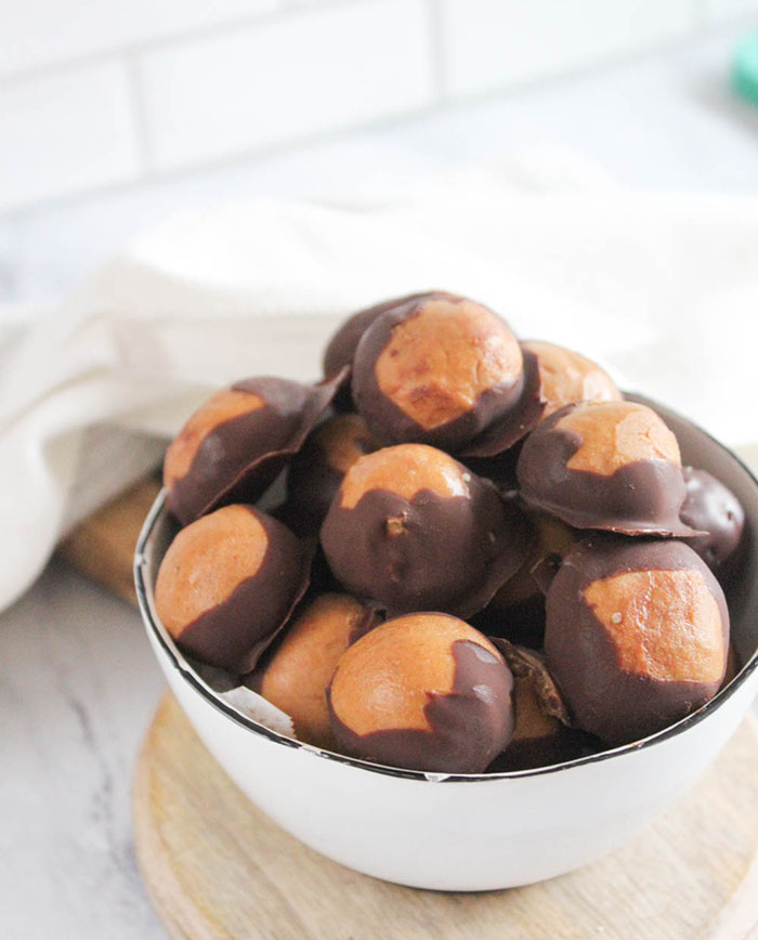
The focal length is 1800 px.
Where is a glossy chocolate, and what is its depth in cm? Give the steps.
Pixel: (427, 547)
Endpoints: (325, 551), (528, 543)
Apparent span = sqrt((528 - 325)^2 + (551 - 543)^2) = 203 px
True span ≈ 3.7 cm
Depth = focal length * true span / apparent span = 1800 * 3.7 / 203 = 32.8 cm
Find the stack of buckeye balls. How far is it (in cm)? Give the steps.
Pixel: (451, 547)
Endpoints: (169, 491), (723, 603)
Apparent span = sqrt((723 - 169)^2 + (603 - 491)^2) = 565 px
True span ≈ 10.5 cm
Depth = focal length * true span / apparent span = 1800 * 10.5 / 565 = 33.5 cm
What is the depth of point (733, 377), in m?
0.45
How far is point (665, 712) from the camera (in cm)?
31.2
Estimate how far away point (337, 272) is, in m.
0.46
